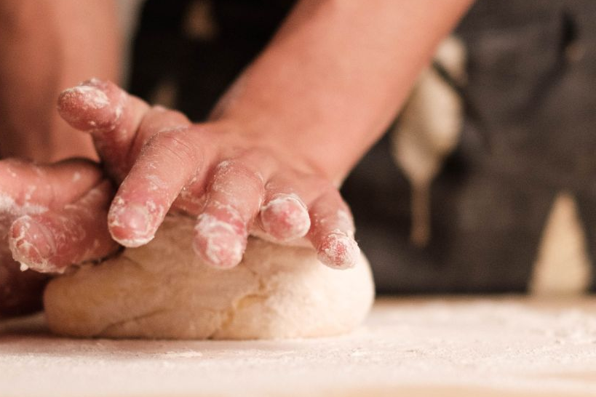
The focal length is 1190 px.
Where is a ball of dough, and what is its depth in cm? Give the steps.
Pixel: (207, 294)
Endpoints: (44, 294), (372, 291)
Span in the image = sqrt((372 - 44)^2 + (294 - 291)^2) = 328 px
Actual span ≈ 17.0 cm
Depth = focal length * actual span / span in the image = 1190 * 17.0 / 328 = 61.7 cm
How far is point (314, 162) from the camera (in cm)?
64.9
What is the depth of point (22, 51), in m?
0.822
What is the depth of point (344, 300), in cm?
62.5
